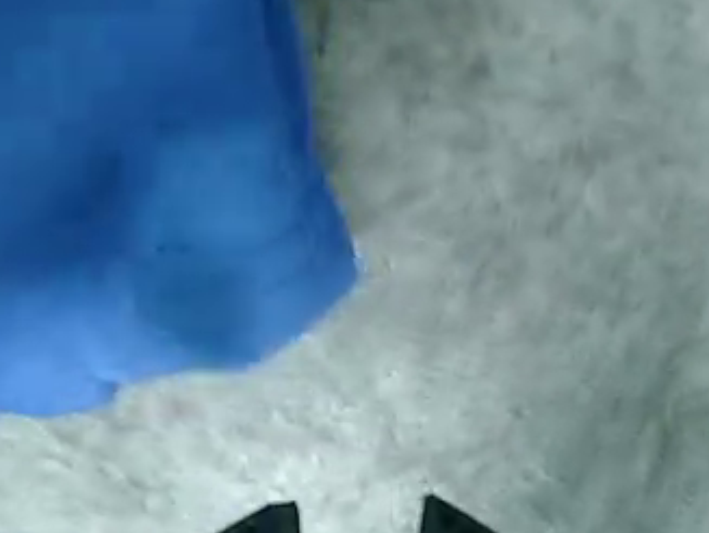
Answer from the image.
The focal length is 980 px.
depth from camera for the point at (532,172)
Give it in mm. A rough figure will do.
163 millimetres

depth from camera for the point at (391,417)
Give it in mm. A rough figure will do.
177 millimetres

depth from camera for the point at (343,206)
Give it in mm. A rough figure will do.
163 millimetres

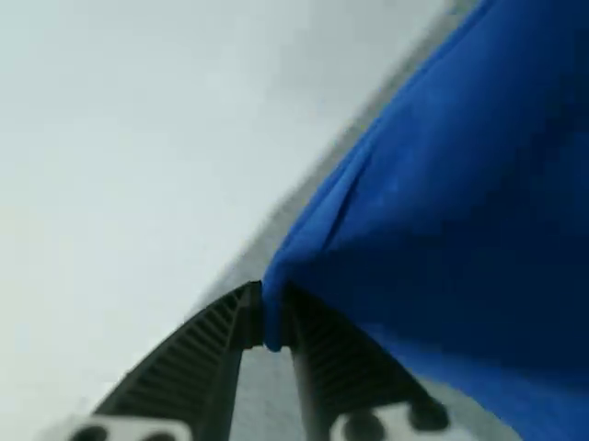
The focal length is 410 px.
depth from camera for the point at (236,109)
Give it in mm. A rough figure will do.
390 millimetres

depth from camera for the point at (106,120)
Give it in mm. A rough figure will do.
447 millimetres

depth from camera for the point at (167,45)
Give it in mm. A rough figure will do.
416 millimetres

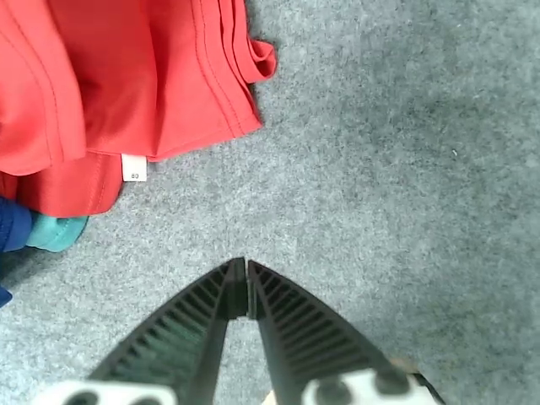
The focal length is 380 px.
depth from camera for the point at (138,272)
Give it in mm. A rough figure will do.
253 millimetres

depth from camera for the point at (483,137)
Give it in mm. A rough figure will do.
222 millimetres

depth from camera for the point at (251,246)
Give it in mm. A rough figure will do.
242 millimetres

